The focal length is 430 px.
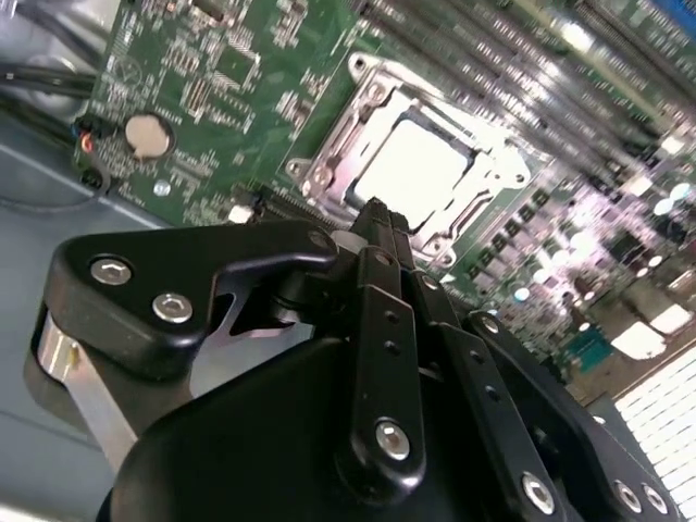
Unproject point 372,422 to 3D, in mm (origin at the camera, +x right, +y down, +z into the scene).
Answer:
(4, 24, 64)

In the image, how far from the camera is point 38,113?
21.5 centimetres

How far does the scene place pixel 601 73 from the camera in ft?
0.602

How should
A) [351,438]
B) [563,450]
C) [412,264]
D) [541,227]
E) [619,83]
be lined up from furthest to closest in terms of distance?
[541,227] → [619,83] → [412,264] → [563,450] → [351,438]

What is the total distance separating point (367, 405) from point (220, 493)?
0.079ft

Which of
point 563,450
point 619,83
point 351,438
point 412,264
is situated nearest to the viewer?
point 351,438

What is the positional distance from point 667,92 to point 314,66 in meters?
0.153

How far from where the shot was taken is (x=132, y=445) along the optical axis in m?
0.062

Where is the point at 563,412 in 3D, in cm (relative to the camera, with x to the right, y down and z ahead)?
(4.7, 3.3, 9.2)

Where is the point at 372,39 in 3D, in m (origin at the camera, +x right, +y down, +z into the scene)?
(0.011, -0.092, 0.181)

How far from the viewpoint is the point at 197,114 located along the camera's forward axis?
19.9 cm

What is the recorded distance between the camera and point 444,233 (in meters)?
0.221

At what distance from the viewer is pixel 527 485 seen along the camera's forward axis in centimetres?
6.4

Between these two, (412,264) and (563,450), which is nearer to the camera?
(563,450)

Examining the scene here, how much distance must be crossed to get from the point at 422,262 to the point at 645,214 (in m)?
0.115

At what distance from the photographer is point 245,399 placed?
67 mm

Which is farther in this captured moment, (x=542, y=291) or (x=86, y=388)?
(x=542, y=291)

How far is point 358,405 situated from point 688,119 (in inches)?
8.46

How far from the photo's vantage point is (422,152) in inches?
7.77

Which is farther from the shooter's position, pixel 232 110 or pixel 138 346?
pixel 232 110

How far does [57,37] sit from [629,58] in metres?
0.255

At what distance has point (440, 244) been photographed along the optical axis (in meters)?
0.223

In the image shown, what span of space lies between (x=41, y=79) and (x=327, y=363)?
0.212m
